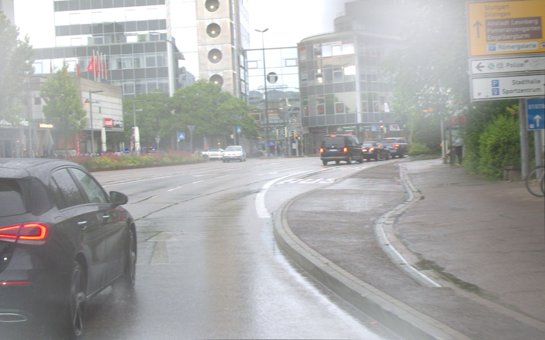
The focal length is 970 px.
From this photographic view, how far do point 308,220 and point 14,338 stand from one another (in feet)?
35.8

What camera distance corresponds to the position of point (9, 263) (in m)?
6.47

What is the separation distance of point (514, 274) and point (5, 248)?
211 inches

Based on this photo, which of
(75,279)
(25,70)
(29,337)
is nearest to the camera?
(29,337)

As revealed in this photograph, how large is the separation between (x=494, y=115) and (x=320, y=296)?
26.7 metres

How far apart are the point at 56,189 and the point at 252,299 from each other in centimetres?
335

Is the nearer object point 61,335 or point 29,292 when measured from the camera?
point 29,292

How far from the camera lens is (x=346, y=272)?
33.9 feet

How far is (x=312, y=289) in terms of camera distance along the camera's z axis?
10075mm

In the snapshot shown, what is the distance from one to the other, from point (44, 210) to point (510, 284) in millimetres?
4597

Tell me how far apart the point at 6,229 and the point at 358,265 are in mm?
5182

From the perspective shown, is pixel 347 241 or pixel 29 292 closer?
pixel 29 292

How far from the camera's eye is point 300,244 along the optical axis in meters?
13.2

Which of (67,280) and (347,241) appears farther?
(347,241)

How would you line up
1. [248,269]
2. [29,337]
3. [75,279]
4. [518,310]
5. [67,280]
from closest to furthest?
[29,337] < [67,280] < [75,279] < [518,310] < [248,269]

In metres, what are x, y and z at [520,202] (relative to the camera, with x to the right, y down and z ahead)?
(5.02, 0.72, 19.53)

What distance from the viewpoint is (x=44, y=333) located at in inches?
253

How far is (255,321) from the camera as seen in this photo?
843 centimetres

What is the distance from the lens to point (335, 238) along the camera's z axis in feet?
46.0

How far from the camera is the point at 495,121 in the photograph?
35.2 m

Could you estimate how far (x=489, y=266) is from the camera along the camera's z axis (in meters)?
10.5

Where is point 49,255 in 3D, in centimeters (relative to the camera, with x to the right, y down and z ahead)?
(-153, 61, 672)

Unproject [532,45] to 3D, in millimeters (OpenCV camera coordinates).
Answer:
(7398, -3409, 27540)
